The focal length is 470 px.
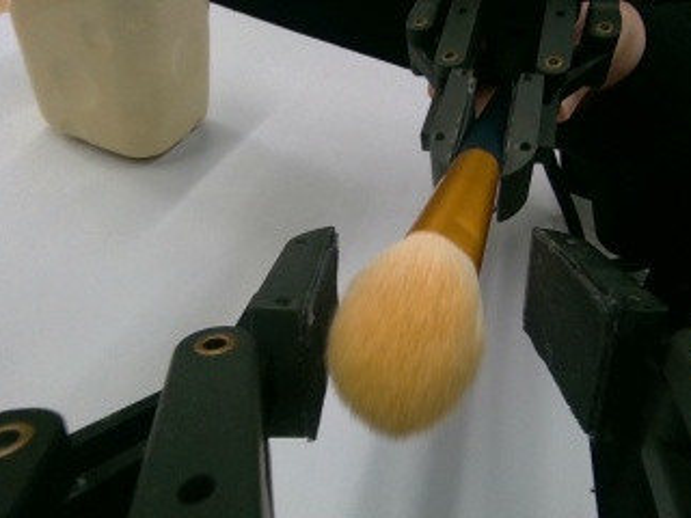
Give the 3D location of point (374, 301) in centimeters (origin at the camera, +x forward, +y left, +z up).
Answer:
(6.6, -0.4, -0.6)

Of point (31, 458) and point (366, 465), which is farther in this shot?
point (366, 465)

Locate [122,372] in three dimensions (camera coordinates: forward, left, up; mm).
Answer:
(213, 97, -49)

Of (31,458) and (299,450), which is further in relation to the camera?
(299,450)

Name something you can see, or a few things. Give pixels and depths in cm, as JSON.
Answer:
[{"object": "cup", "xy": [113, 65], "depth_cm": 26.3}]

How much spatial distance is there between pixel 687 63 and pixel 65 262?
0.329m

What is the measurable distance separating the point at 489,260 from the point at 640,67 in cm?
14.0

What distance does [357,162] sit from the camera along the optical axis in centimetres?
35.7

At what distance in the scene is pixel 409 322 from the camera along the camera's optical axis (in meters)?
0.064

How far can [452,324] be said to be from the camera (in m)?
0.064

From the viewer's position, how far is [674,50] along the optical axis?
0.712 ft

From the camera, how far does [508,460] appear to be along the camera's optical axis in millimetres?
213

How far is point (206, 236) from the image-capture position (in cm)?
27.7

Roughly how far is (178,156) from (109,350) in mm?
151

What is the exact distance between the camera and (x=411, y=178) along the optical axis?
1.170 feet

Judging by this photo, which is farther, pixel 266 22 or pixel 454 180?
pixel 266 22

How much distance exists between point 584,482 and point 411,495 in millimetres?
87

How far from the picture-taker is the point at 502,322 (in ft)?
0.895
